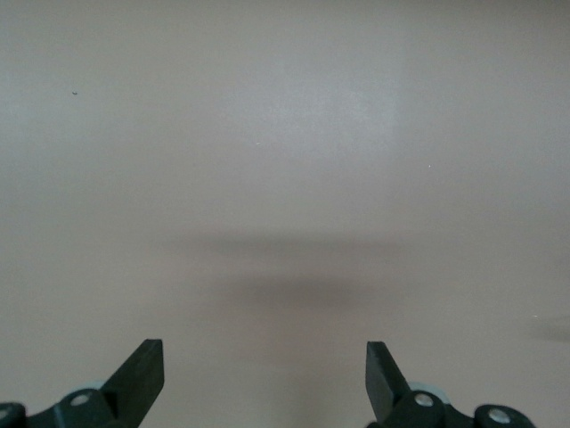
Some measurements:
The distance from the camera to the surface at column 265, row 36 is 52 centimeters.
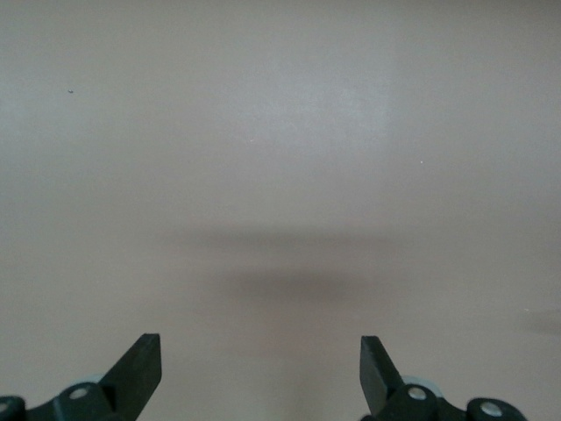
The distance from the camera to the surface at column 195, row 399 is 62 centimeters.
